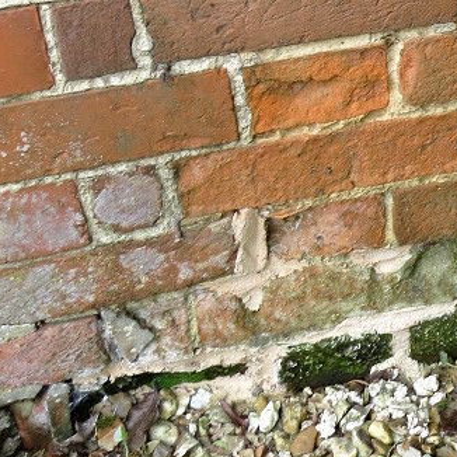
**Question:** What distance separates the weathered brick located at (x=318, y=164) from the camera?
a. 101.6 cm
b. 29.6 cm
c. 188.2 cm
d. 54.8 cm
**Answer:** a

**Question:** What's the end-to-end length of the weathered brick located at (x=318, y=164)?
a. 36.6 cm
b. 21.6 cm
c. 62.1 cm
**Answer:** b

